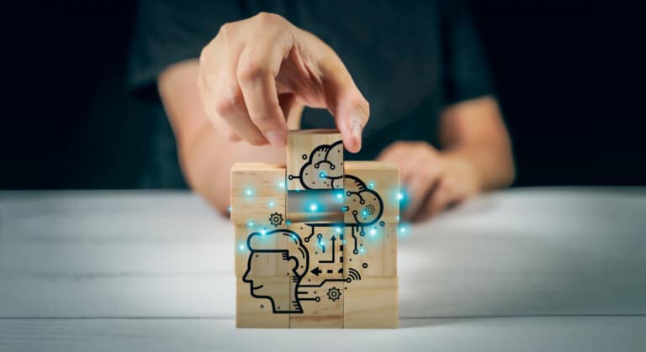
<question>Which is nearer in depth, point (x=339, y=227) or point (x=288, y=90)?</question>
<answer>point (x=339, y=227)</answer>
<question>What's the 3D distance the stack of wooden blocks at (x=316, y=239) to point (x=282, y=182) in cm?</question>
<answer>3.6</answer>
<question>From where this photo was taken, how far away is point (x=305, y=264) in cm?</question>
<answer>55.3</answer>
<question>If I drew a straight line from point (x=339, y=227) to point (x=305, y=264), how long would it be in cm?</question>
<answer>2.7</answer>
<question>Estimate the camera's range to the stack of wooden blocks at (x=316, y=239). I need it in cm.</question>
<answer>55.2</answer>
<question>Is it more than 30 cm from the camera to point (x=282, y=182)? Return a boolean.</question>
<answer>True</answer>
